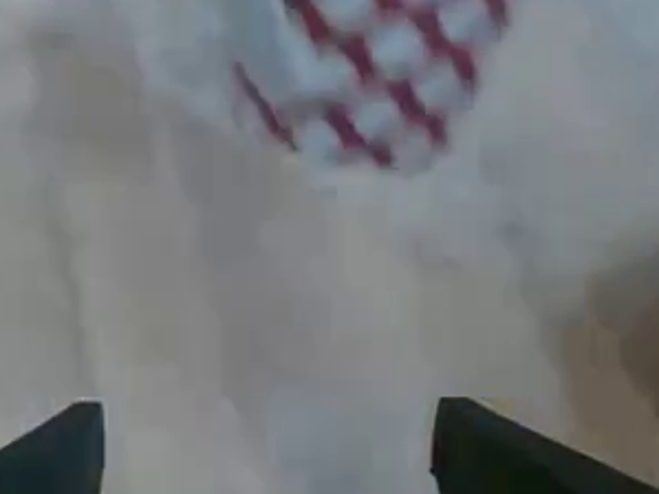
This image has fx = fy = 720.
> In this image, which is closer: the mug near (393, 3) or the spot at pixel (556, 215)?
mug near (393, 3)
